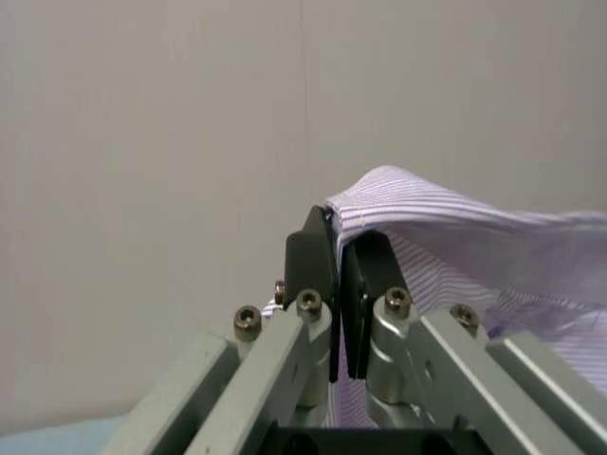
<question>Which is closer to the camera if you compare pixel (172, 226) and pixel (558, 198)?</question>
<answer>pixel (172, 226)</answer>
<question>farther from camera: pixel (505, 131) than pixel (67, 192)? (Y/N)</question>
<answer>Y</answer>
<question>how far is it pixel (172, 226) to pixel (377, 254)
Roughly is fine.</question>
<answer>38 centimetres</answer>
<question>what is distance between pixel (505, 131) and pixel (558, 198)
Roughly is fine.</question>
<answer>14 centimetres</answer>
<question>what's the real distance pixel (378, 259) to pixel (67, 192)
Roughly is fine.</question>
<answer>45 centimetres</answer>
